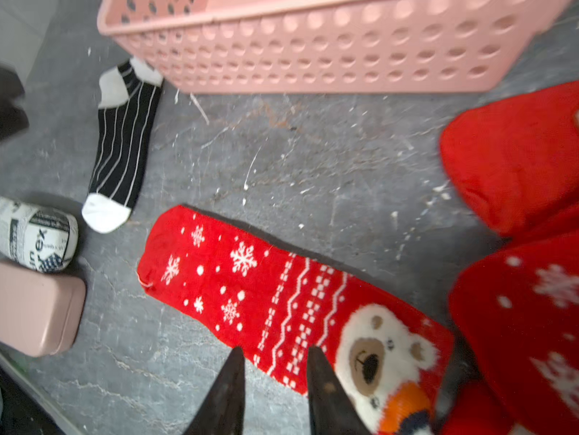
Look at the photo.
[request] Quick one: the snowflake sock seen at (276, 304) relative to the gripper fingertips, in mm, axes x forward, y right, z up?
[reply] (74, -3, -5)
